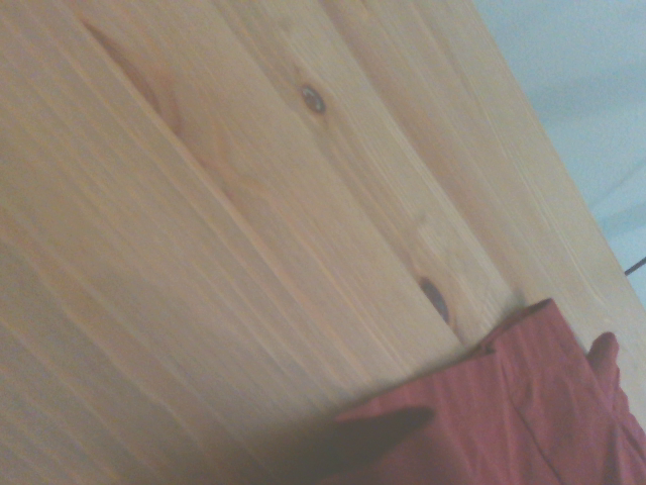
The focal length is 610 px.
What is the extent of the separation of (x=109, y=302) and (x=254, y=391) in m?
0.040

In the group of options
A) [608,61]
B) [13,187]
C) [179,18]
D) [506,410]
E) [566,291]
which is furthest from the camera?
[608,61]

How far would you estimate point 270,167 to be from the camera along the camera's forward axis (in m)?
0.169

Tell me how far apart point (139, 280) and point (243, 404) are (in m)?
0.036

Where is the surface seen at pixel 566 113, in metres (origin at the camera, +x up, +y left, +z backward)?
(0.120, -0.227, -0.575)

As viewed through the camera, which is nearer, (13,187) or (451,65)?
(13,187)

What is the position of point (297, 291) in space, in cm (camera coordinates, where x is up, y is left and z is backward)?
(-1.3, 0.7, -16.1)

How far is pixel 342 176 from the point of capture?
19.7 centimetres

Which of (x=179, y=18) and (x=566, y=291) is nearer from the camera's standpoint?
(x=179, y=18)

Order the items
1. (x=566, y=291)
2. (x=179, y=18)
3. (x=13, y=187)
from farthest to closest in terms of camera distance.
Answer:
1. (x=566, y=291)
2. (x=179, y=18)
3. (x=13, y=187)

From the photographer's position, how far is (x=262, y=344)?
0.145 meters

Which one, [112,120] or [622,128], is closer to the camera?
[112,120]

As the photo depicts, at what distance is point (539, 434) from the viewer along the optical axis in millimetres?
240

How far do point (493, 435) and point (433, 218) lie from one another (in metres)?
0.082

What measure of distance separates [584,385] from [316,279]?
171mm

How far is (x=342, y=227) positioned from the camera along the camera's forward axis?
0.187 meters

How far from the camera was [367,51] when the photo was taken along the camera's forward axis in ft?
0.792

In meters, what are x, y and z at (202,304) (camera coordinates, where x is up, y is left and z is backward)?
(-0.014, 0.026, -0.134)

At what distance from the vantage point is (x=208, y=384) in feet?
0.421

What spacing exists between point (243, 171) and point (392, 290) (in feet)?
0.220

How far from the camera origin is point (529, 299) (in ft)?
0.941

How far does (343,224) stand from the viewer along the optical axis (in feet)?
0.618

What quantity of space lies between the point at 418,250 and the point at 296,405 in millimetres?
92
